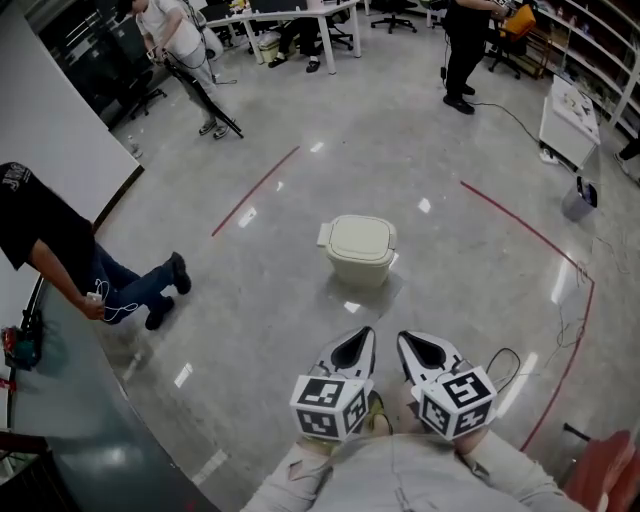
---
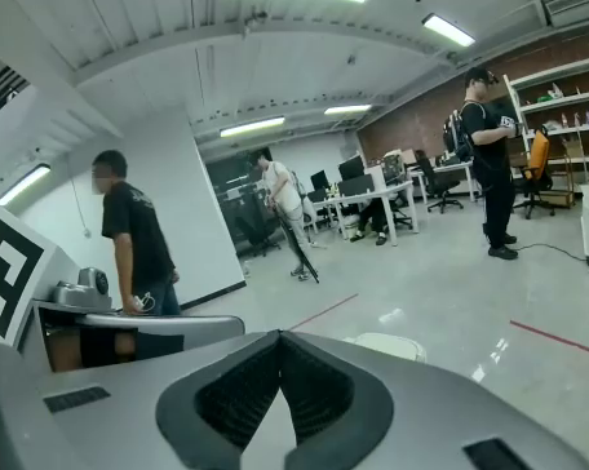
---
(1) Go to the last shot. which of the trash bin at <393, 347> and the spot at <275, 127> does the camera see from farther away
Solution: spot at <275, 127>
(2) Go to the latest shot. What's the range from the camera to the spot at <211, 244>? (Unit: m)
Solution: 2.53
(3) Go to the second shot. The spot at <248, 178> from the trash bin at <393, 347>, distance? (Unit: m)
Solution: 4.53
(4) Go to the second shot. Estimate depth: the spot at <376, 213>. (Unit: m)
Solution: 2.82
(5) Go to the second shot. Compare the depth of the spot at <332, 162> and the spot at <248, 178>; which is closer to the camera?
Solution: spot at <248, 178>
